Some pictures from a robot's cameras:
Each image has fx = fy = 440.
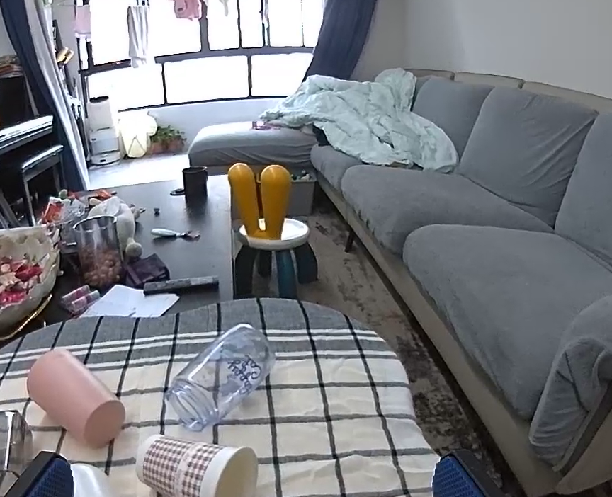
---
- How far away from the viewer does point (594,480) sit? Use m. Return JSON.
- {"estimate_m": 0.6}
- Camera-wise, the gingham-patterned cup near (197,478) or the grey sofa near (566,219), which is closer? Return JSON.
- {"estimate": "gingham-patterned cup"}
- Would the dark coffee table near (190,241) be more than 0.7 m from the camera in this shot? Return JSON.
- {"estimate": true}
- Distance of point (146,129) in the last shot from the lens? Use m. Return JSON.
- {"estimate_m": 4.5}
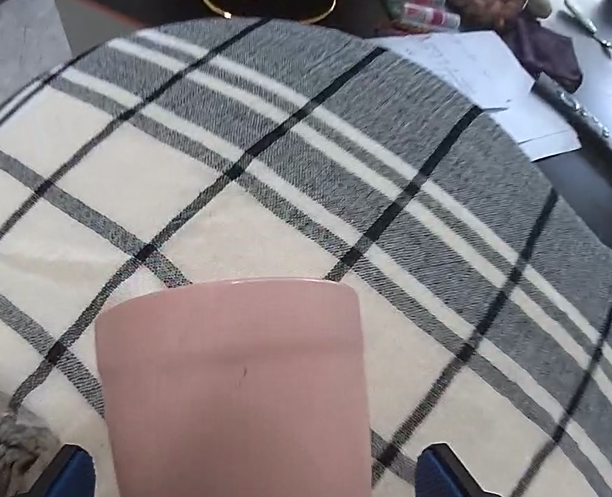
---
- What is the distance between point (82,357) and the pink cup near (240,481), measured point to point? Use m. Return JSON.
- {"estimate_m": 0.1}
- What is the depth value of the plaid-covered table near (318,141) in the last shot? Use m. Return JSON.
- {"estimate_m": 0.2}
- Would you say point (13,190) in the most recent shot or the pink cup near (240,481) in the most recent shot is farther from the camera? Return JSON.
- {"estimate": "point (13,190) in the most recent shot"}
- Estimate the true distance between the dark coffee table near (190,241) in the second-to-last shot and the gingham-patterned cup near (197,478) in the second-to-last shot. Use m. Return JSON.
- {"estimate_m": 0.9}
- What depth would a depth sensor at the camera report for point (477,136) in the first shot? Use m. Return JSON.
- {"estimate_m": 1.9}
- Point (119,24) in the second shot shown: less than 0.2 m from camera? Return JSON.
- {"estimate": false}
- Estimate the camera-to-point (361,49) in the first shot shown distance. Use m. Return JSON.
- {"estimate_m": 3.2}
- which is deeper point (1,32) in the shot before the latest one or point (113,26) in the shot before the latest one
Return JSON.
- {"estimate": "point (113,26) in the shot before the latest one"}
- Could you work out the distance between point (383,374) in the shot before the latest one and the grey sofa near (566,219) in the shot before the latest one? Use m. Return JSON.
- {"estimate_m": 1.1}
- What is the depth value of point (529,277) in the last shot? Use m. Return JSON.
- {"estimate_m": 0.2}
